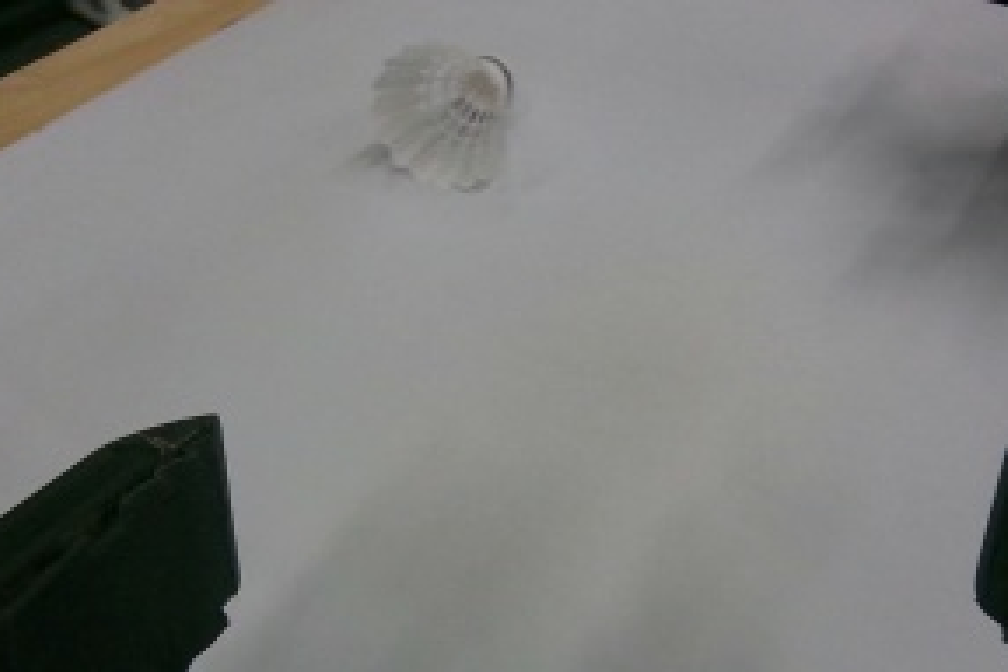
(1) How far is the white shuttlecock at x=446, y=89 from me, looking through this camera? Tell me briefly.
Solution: Roughly 0.365 meters.
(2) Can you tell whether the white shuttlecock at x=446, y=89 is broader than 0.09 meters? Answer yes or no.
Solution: No.
